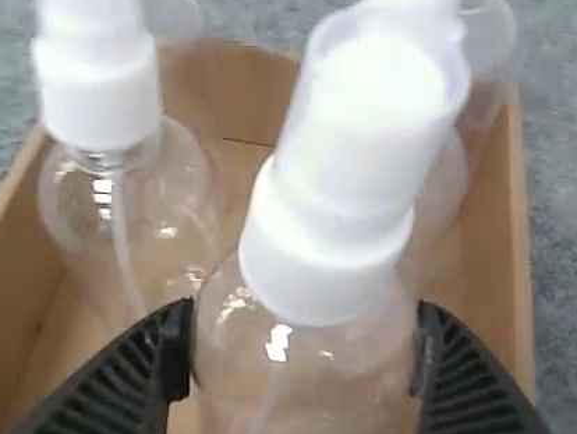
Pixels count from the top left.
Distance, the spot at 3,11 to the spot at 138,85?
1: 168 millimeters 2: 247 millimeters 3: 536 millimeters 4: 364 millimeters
2: 247 millimeters
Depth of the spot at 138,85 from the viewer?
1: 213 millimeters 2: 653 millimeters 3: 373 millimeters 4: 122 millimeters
4: 122 millimeters
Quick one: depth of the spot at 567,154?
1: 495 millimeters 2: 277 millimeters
2: 277 millimeters
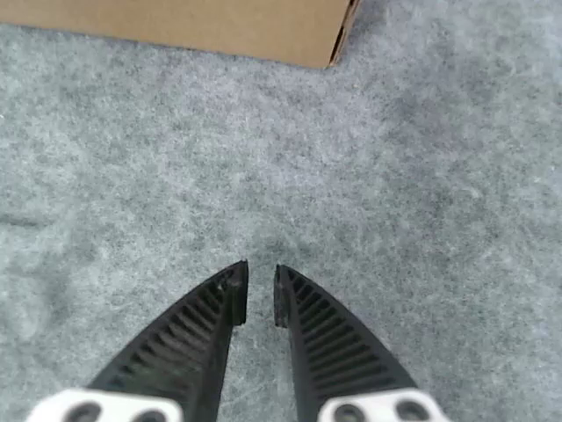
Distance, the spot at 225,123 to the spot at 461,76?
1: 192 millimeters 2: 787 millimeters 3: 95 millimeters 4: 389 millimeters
3: 95 millimeters
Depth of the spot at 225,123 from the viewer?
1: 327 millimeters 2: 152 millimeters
2: 152 millimeters
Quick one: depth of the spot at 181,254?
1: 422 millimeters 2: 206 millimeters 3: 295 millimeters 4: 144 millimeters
4: 144 millimeters
